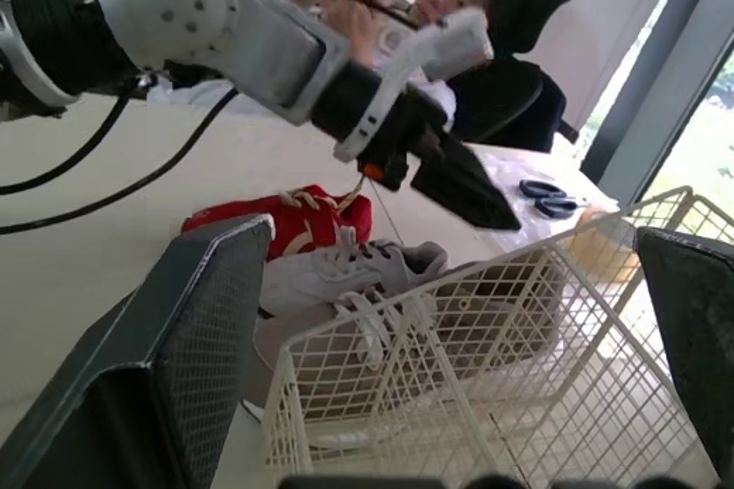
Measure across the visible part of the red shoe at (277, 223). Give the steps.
Actual span ≈ 5.2 cm
Edge pixels: (272, 195), (283, 255)
Span in pixels = √((283 - 272)² + (255 - 195)²) = 61 px
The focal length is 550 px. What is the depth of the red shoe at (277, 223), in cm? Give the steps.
Distance from the camera = focal length · actual span / span in pixels = 550 · 5.2 / 61 = 46.9 cm
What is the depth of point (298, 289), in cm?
41.6
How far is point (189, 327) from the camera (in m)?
0.066
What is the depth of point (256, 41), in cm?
30.6
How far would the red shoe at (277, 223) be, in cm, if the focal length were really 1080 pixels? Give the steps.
Distance from the camera = focal length · actual span / span in pixels = 1080 · 5.2 / 61 = 92.1 cm
